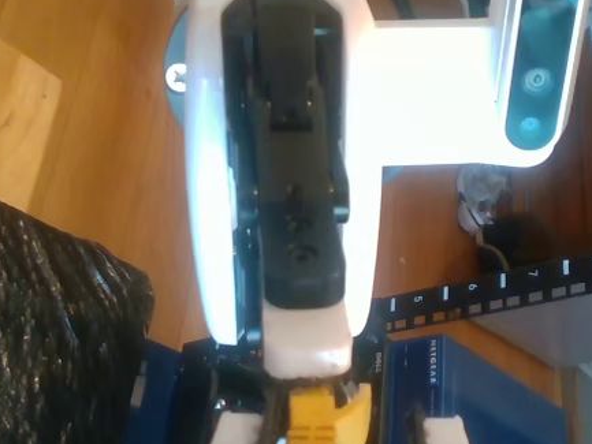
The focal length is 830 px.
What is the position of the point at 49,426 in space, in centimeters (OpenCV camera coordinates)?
(-16.3, 13.7, 56.4)

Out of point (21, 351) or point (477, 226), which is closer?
point (21, 351)

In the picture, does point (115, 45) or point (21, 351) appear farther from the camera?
point (115, 45)

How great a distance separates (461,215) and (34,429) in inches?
129.80

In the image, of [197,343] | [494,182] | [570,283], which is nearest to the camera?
[570,283]

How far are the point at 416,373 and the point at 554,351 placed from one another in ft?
0.309

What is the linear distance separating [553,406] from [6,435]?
42.4cm

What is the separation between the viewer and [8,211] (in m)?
0.573

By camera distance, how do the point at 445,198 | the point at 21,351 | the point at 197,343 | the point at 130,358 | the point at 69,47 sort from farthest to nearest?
the point at 445,198
the point at 69,47
the point at 197,343
the point at 130,358
the point at 21,351

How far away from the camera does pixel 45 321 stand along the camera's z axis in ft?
1.882

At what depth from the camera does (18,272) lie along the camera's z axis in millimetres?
564

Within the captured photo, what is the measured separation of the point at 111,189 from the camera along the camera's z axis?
1771mm

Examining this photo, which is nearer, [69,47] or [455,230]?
[69,47]

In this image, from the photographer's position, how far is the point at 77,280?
0.599 meters

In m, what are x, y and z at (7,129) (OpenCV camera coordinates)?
(-0.237, -0.076, 0.712)

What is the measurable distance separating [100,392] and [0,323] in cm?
9.2

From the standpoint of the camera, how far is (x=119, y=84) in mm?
1851

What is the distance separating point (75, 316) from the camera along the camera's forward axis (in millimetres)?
594

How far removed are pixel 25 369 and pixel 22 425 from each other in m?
0.036

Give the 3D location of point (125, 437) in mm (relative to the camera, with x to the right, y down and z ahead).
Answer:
(-135, 172, 668)

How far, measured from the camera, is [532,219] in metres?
3.767

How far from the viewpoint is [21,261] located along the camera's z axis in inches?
22.38

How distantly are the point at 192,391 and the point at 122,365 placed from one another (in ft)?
0.367
